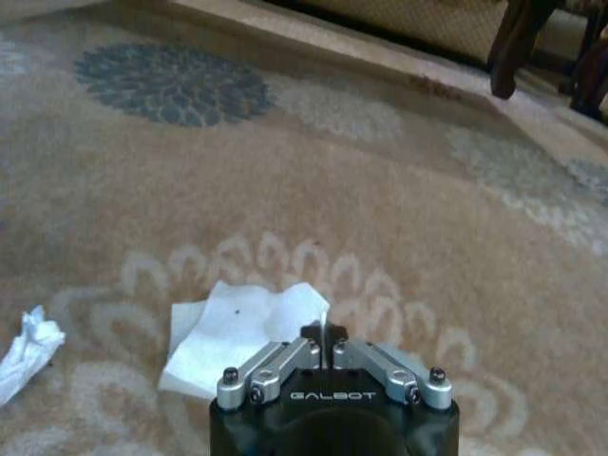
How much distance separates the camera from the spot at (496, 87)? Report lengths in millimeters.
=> 1258 mm.
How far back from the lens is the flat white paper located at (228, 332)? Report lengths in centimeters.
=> 25.3 cm.
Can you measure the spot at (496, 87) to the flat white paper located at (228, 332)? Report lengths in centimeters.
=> 140.5 cm.
